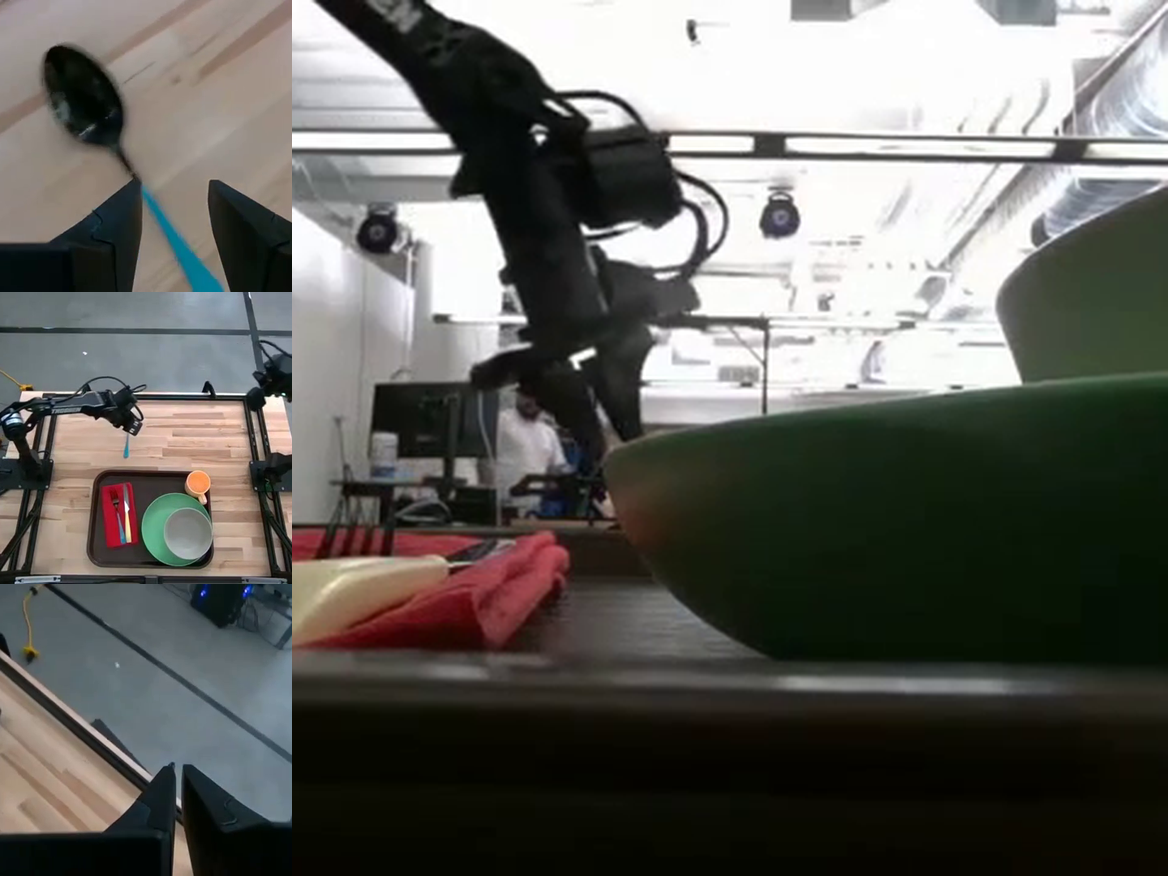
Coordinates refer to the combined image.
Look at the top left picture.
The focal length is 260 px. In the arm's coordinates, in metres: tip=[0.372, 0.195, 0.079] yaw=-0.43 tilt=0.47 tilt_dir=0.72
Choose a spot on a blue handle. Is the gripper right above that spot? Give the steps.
Blue handle: pixel (174, 238)
Going straight down, the gripper lands at: (151, 185)
Gap right in the image ≈ 0.016 m
Gap up in the image ≈ -0.037 m
Image right, in the arm's axes = (cos(yaw), sin(yaw)) = (cos(-0.43), sin(-0.43)) = (0.909, -0.417)
Image up, in the arm's axes = (-sin(yaw), cos(yaw)) = (0.417, 0.909)
Move = gap right · image right + gap up · image up = 0.016 · (0.909, -0.417) + (-0.037) · (0.417, 0.909) = (-0.001, -0.040) m
Goal = tip + move = (0.372, 0.195) + (-0.001, -0.040) = (0.371, 0.155) m
Length of the move = √((-0.001)² + (-0.040)²) = 0.040 m
Lined up (within 0.02 m)? 0.040 ≥ 0.02, so no
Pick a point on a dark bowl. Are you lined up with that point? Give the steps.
Dark bowl: pixel (83, 97)
Going straight down, the gripper lands at: (151, 185)
Gap right in the image ≈ -0.043 m
Gap up in the image ≈ 0.050 m
Image right, in the arm's axes = (cos(yaw), sin(yaw)) = (cos(-0.43), sin(-0.43)) = (0.909, -0.417)
Image up, in the arm's axes = (-sin(yaw), cos(yaw)) = (0.417, 0.909)
Move = gap right · image right + gap up · image up = -0.043 · (0.909, -0.417) + 0.050 · (0.417, 0.909) = (-0.018, 0.063) m
Goal = tip + move = (0.372, 0.195) + (-0.018, 0.063) = (0.354, 0.258) m
Length of the move = √((-0.018)² + 0.063²) = 0.066 m
Lined up (within 0.02 m)? 0.066 ≥ 0.02, so no
